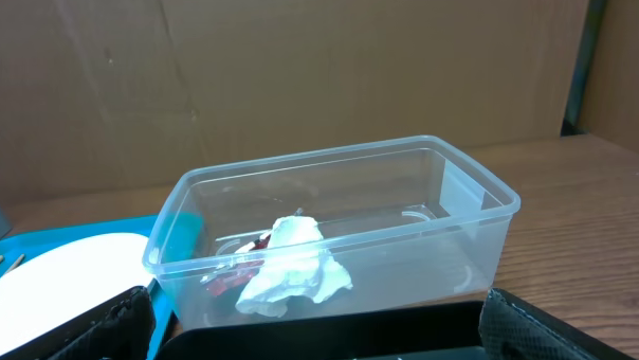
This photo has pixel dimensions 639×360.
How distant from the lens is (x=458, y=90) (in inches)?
23.45

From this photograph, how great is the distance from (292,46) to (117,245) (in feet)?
1.244

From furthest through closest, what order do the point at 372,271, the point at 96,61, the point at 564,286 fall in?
the point at 96,61
the point at 564,286
the point at 372,271

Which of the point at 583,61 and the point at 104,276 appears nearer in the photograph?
the point at 104,276

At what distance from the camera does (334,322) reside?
268 millimetres

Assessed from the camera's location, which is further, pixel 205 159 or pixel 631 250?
pixel 205 159

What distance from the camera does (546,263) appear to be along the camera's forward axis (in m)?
0.356

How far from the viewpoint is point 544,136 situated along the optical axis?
2.125 feet

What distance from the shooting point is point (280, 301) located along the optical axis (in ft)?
0.975

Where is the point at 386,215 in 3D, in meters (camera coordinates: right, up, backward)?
(0.090, -0.048, -0.462)

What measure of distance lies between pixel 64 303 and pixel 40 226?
0.252 metres

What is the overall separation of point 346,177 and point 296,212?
0.263 ft

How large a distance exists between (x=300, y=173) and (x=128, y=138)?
0.348 metres

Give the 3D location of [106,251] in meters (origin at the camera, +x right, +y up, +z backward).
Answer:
(-0.264, -0.088, -0.419)

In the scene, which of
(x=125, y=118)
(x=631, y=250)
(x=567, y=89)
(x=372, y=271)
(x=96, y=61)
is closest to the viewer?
(x=372, y=271)

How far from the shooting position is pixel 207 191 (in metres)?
0.419

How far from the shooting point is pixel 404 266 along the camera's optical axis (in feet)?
0.959

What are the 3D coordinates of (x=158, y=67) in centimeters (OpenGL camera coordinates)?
(-25.6, 17.9, -53.7)

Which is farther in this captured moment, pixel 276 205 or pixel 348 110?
pixel 348 110

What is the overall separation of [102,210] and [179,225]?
30.8cm

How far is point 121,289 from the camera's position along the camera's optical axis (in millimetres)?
361

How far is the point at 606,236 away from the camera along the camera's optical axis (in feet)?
1.259

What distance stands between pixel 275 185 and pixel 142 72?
0.307 m
